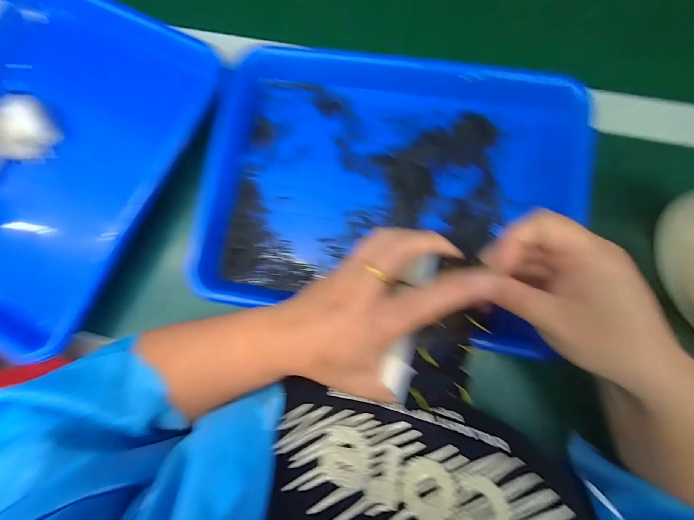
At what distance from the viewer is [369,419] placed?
193 mm

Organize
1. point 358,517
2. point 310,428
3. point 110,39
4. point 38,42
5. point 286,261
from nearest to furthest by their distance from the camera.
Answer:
point 358,517, point 310,428, point 286,261, point 38,42, point 110,39

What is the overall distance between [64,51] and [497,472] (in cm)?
57.3

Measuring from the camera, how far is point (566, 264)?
0.17 meters

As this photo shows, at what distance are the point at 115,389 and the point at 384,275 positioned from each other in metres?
0.20

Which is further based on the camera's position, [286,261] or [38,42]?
[38,42]

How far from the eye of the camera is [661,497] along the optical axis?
0.613 feet

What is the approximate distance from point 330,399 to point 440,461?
0.08 metres

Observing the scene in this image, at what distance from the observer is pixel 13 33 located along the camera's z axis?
30.5cm

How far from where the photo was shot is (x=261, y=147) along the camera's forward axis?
0.954ft

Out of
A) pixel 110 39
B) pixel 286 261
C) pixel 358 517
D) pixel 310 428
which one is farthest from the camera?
pixel 110 39

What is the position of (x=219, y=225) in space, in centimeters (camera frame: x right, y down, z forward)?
(-11.9, -3.2, 27.6)

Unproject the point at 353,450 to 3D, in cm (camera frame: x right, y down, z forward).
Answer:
(0.4, 11.3, 17.5)

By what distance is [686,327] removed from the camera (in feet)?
0.84

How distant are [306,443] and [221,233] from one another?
0.19 meters

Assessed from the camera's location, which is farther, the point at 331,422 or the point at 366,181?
the point at 366,181

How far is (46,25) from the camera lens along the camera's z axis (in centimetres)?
31.9

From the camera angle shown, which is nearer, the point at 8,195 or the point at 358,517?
the point at 358,517

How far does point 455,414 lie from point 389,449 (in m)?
0.06

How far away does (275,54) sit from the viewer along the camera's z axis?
0.934ft

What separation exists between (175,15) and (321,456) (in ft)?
1.94

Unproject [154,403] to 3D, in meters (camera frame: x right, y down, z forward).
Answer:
(-0.131, 0.098, 0.202)

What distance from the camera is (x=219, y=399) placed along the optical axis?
205mm
